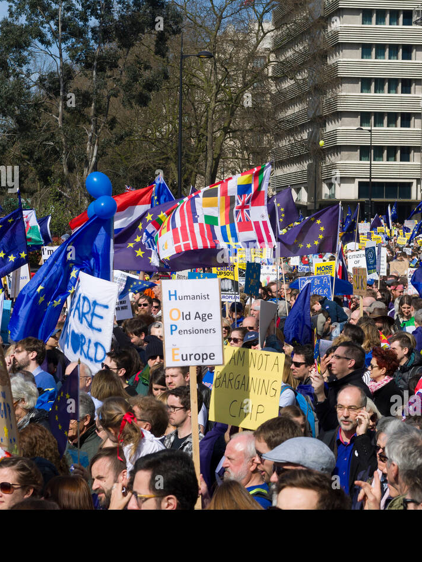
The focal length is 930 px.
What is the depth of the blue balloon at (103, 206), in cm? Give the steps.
Edge pixels: (90, 205), (116, 205)
Physical size ≈ 32.1 cm
Size in pixels = 116 - 90 = 26 px
Distance = focal length * physical size / size in pixels = 930 * 32.1 / 26 = 1148.2 cm
